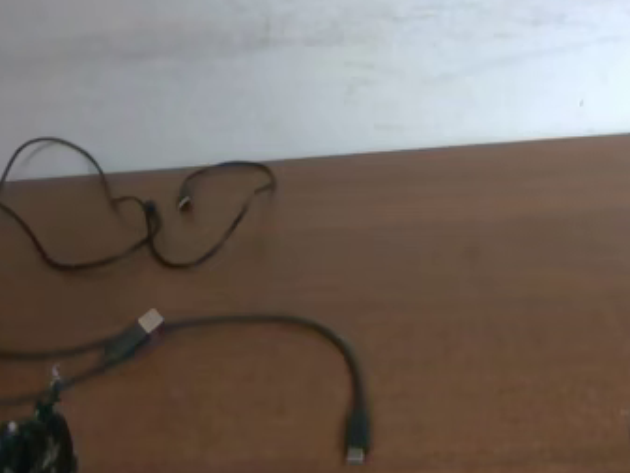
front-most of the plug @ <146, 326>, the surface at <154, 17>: the plug @ <146, 326>
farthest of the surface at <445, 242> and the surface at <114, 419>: the surface at <445, 242>
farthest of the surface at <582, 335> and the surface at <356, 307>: the surface at <356, 307>
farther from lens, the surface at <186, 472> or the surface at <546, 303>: the surface at <546, 303>
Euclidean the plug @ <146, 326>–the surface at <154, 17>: 33.2 centimetres
